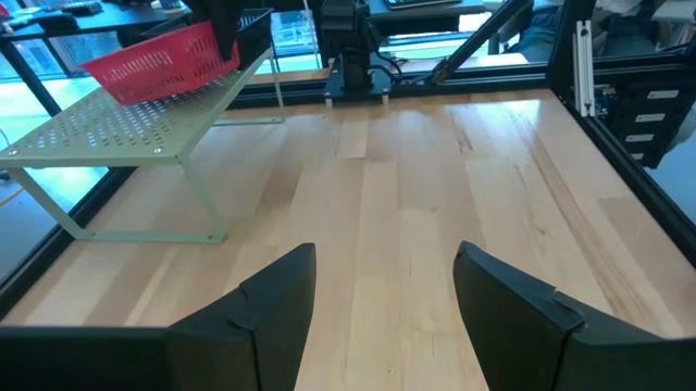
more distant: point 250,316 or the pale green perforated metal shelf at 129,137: pale green perforated metal shelf at 129,137
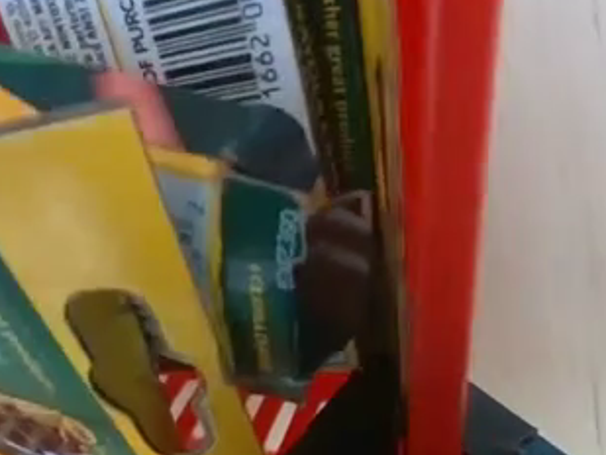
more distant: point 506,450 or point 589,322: point 589,322
